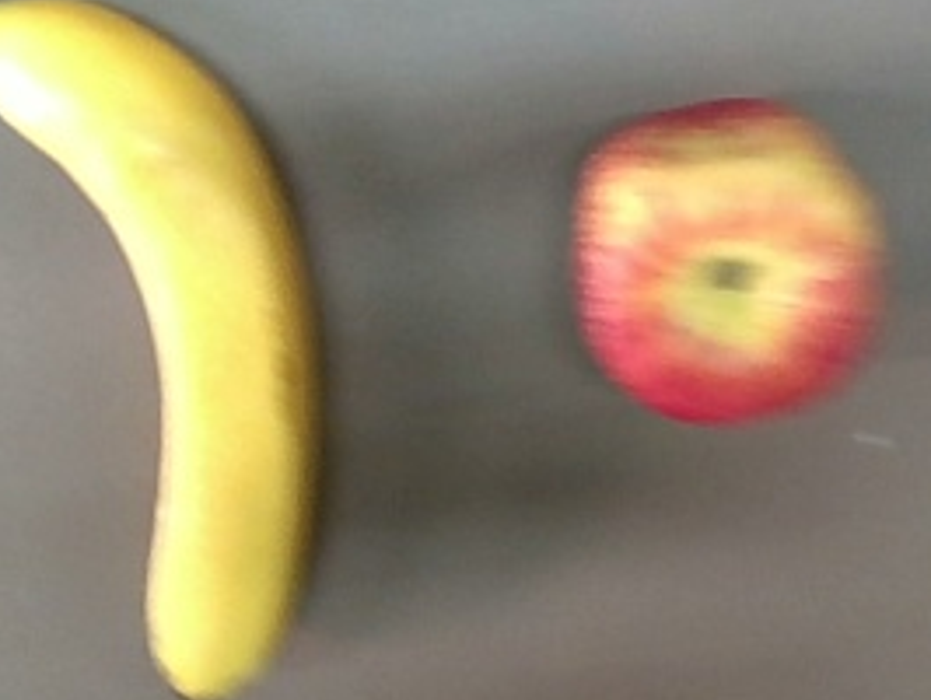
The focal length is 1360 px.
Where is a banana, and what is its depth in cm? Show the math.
Pixel: (155, 145)
Opposite edges: (17, 1), (298, 588)
Apparent span = sqrt((298 - 17)**2 + (588 - 1)**2) = 651 px
Physical span ~ 16.0 cm
Depth = focal length * physical span / apparent span = 1360 * 16.0 / 651 = 33.4 cm
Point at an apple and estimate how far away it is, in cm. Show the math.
Pixel: (726, 218)
Opposite edges: (729, 99), (729, 421)
Apparent span = 421 - 99 = 322 px
Physical span ~ 7.4 cm
Depth = focal length * physical span / apparent span = 1360 * 7.4 / 322 = 31.3 cm
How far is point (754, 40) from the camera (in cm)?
33.3
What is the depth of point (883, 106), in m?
0.34
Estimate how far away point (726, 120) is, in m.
0.31
